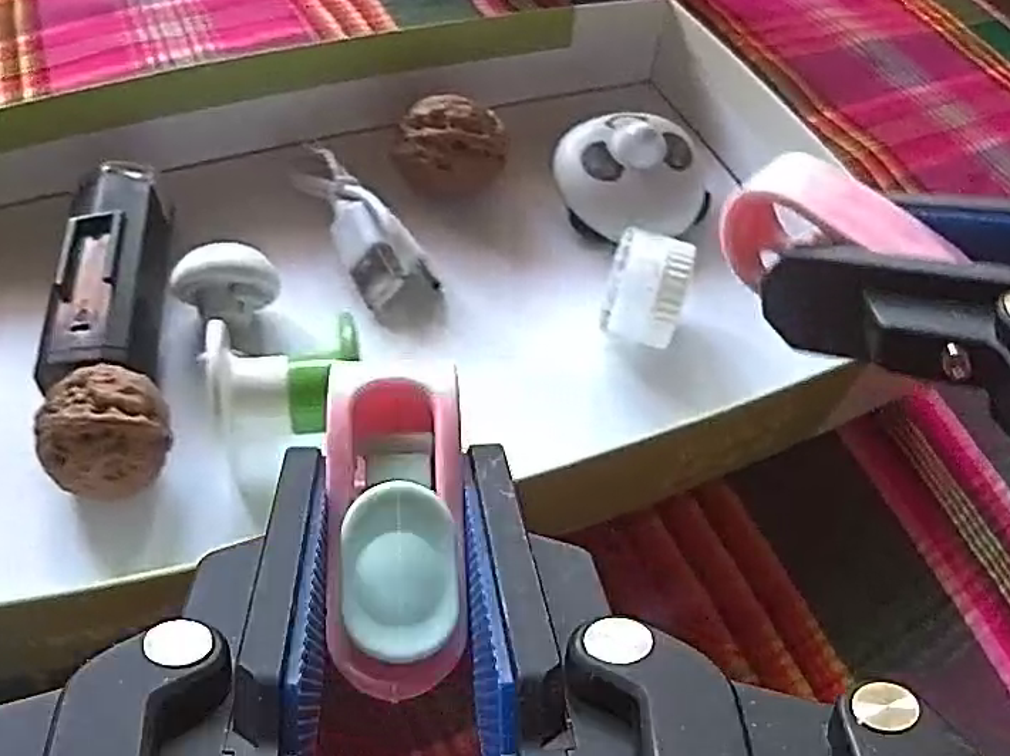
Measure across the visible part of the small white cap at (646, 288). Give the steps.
Physical size ≈ 2.6 cm
Edge pixels: (633, 341), (661, 234)
Apparent size = √((661 - 633)² + (341 - 234)²) = 111 px
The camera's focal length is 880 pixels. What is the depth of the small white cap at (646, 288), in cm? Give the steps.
Depth = focal length × physical size / apparent size = 880 × 2.6 / 111 = 20.6 cm
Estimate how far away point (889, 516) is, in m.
0.182
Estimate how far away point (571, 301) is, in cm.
22.6
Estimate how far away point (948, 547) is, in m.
0.175
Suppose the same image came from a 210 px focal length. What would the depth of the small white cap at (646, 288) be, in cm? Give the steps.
Depth = focal length × physical size / apparent size = 210 × 2.6 / 111 = 4.9 cm
